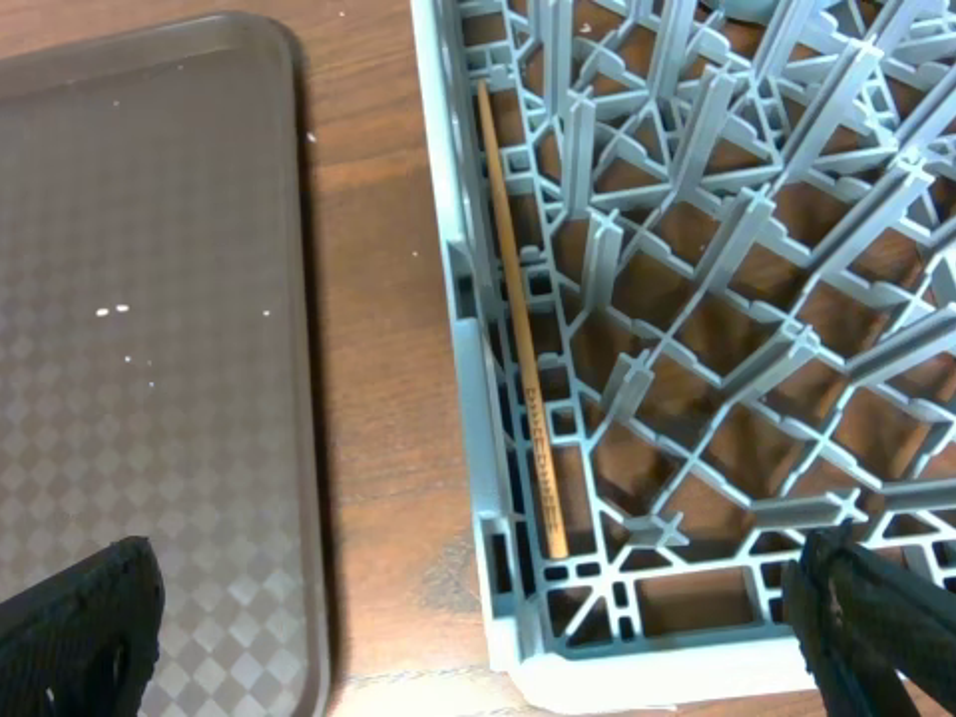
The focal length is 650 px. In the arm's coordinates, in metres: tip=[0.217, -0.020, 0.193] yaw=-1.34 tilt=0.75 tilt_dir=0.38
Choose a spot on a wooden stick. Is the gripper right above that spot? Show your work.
Wooden stick: at (552, 510)
Spot straight below the gripper: (515, 576)
Error right in the image ≈ 0.011 m
Error up in the image ≈ 0.025 m
Image right, in the arm's axes = (cos(yaw), sin(yaw)) = (cos(-1.34), sin(-1.34)) = (0.229, -0.973)
Image up, in the arm's axes = (-sin(yaw), cos(yaw)) = (0.973, 0.229)
Move = error right × image right + error up × image up = 0.011 × (0.229, -0.973) + 0.025 × (0.973, 0.229) = (0.027, -0.005) m
Target = tip + move = (0.217, -0.020) + (0.027, -0.005) = (0.244, -0.025) m
Distance to move = √(0.027² + (-0.005)²) = 0.027 m
Lined up (within 0.02 m)? 0.027 ≥ 0.02, so no
